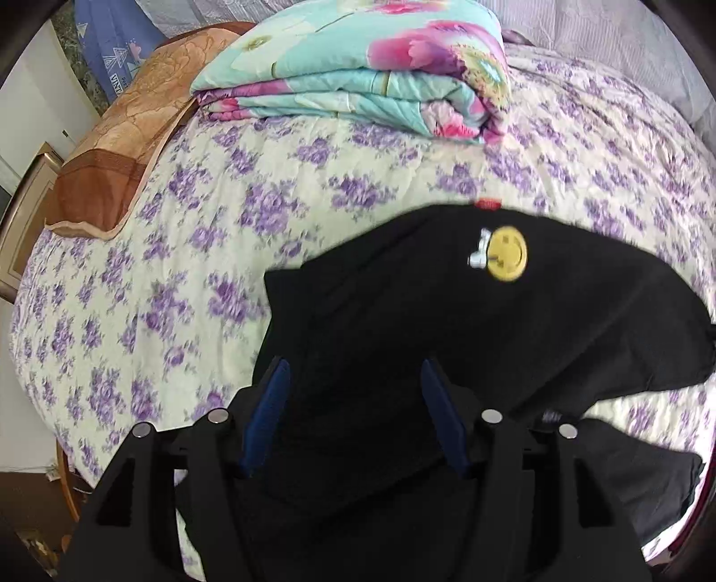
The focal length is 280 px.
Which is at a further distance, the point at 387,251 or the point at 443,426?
the point at 387,251

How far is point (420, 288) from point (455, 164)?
0.158m

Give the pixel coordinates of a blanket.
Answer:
[121,148]

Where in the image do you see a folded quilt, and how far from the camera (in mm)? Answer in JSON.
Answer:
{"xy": [358, 77], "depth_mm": 240}

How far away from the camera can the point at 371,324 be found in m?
0.194

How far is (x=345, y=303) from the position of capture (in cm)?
20.0

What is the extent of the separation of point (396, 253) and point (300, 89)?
255mm

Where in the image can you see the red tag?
[488,204]

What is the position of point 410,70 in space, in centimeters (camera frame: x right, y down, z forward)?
(6.1, -24.2, 22.0)

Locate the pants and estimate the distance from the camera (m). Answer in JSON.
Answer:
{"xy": [447, 322], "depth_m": 0.188}

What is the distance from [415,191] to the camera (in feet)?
0.823

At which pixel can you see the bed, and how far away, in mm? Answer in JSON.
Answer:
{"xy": [179, 268], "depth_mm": 237}

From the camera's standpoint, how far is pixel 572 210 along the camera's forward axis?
0.242m

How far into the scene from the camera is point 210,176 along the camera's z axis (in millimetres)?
277

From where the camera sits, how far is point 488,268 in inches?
7.77

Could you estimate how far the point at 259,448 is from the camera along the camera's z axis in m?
0.073

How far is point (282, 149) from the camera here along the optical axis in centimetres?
28.2

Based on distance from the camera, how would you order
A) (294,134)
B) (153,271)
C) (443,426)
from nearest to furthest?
(443,426)
(153,271)
(294,134)

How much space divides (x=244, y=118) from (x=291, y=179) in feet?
0.568

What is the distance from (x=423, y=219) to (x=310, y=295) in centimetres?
11.0

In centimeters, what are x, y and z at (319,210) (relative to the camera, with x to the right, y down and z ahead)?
(-3.3, -8.1, 25.4)

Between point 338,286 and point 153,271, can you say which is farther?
point 153,271
